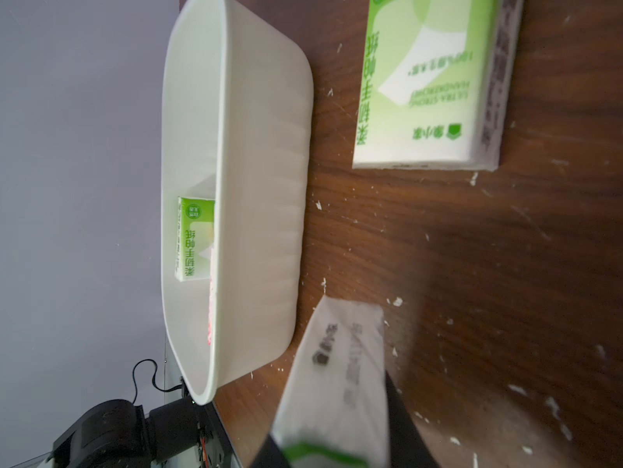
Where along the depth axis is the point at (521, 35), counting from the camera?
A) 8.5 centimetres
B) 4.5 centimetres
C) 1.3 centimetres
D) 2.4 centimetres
A) 8.5 centimetres
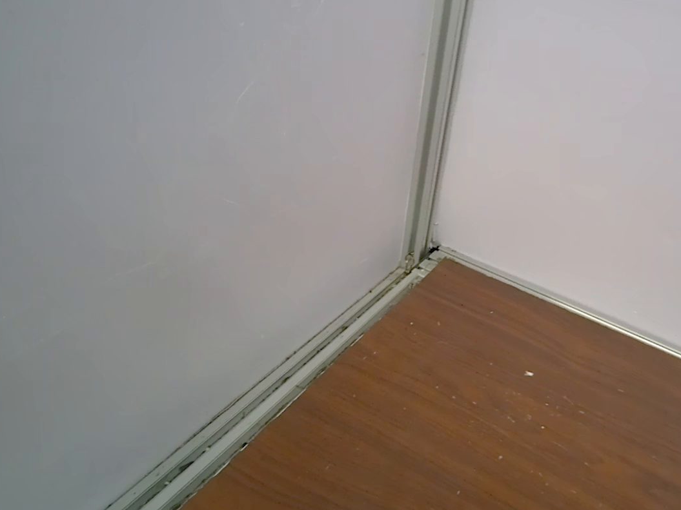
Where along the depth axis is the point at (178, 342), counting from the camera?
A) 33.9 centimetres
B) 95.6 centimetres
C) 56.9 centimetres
A) 33.9 centimetres
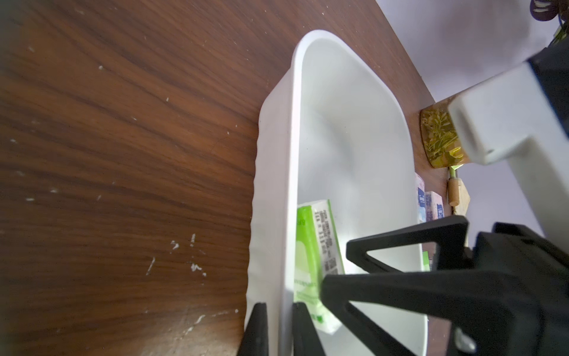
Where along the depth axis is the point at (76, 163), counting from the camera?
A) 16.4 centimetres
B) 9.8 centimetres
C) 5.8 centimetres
B) 9.8 centimetres
